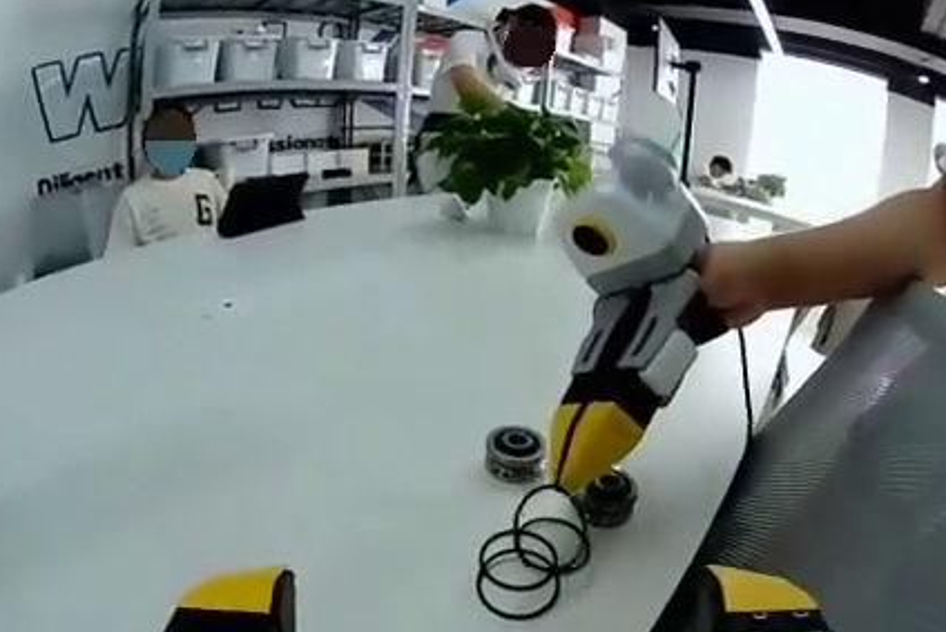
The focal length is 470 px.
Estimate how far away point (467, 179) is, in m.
0.952
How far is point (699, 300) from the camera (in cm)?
24.1
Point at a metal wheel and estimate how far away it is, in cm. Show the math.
Pixel: (516, 452)
Edge pixels: (514, 425), (514, 483)
Size in the image = 483 - 425 = 58 px
Actual size ~ 4.0 cm
Distance = focal length * actual size / size in the image = 470 * 4.0 / 58 = 32.4 cm
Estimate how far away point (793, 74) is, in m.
4.141
